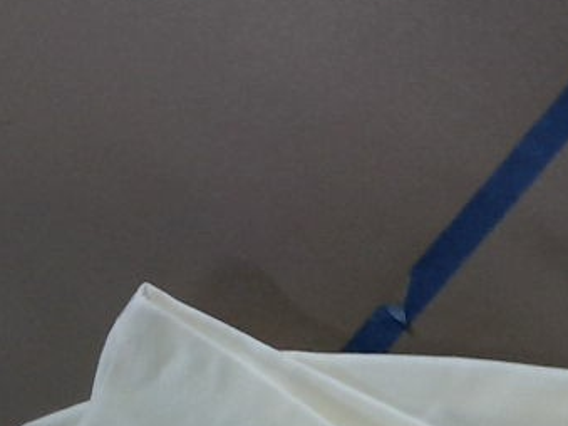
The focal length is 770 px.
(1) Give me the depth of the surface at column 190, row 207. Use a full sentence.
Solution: The surface at column 190, row 207 has a depth from the camera of 24.3 cm.
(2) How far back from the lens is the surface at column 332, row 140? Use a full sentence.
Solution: The distance between the lens and the surface at column 332, row 140 is 23.3 cm.
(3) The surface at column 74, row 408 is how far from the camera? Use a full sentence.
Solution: As far as I can tell, the surface at column 74, row 408 is 24.1 cm from the camera.
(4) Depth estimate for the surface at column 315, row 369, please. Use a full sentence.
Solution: Seen from the camera, the surface at column 315, row 369 lies at a depth of 22.0 cm.
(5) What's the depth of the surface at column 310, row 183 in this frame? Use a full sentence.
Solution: The z-distance from the camera to the surface at column 310, row 183 is 23.3 cm.
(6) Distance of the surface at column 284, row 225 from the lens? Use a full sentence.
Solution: The estimated depth of the surface at column 284, row 225 from the camera is 23.4 cm.
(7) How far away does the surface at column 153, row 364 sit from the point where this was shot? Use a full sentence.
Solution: The range from the camera to the surface at column 153, row 364 is 23.1 cm.
